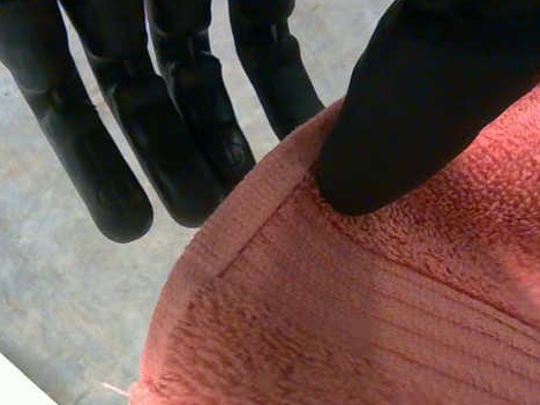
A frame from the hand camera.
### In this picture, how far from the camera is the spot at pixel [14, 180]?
The camera is 55.0 centimetres from the spot at pixel [14, 180].

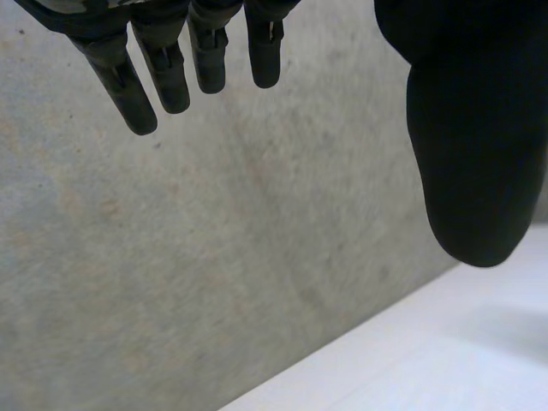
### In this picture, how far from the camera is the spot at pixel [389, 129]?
The camera is 78.5 centimetres from the spot at pixel [389, 129].

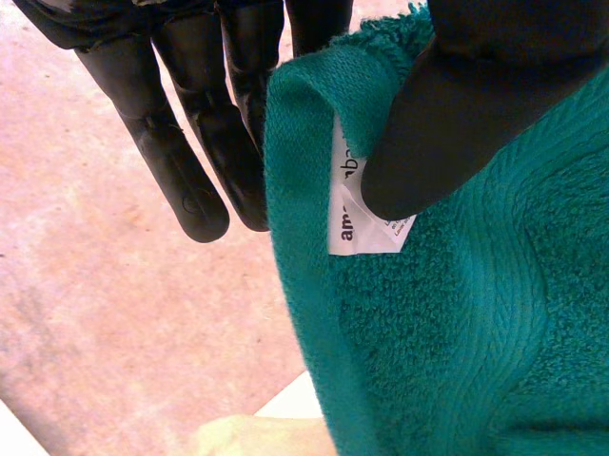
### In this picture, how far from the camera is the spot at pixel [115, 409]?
The camera is 61.5 centimetres from the spot at pixel [115, 409].

